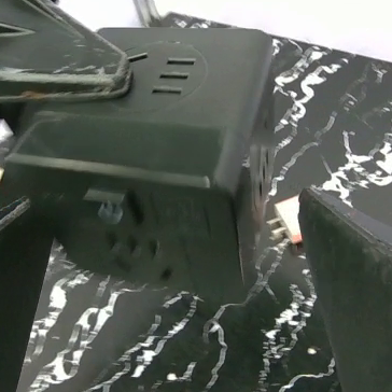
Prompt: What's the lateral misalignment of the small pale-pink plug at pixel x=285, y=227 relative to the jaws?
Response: right: 11.1 cm

